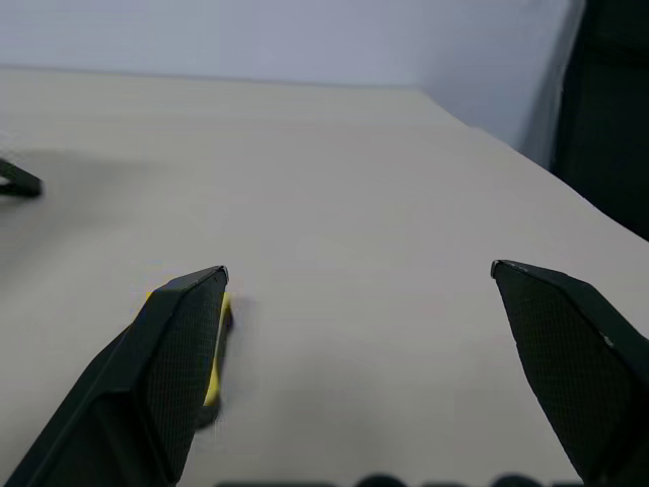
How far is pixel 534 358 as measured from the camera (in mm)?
84

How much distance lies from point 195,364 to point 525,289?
72 mm

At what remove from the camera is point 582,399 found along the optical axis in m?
0.070

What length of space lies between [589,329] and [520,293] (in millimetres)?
22

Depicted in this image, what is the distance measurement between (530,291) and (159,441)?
0.078 metres

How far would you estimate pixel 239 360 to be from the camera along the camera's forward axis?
182mm

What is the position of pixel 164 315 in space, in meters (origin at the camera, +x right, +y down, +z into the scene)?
(-0.028, 0.013, 0.072)

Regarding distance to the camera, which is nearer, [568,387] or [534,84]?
[568,387]

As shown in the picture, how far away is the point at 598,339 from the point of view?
0.066m

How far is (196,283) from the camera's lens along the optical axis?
0.084 m

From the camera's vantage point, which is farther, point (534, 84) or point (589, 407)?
point (534, 84)

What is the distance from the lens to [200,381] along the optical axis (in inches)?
3.25

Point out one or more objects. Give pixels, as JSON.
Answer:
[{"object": "eraser", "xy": [219, 355]}]

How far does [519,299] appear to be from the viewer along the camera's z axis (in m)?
0.091

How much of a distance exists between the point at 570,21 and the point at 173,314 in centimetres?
87.7

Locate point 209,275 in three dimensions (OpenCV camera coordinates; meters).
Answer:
(-0.026, 0.008, 0.094)

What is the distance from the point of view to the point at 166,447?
0.067m

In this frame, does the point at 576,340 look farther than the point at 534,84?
No
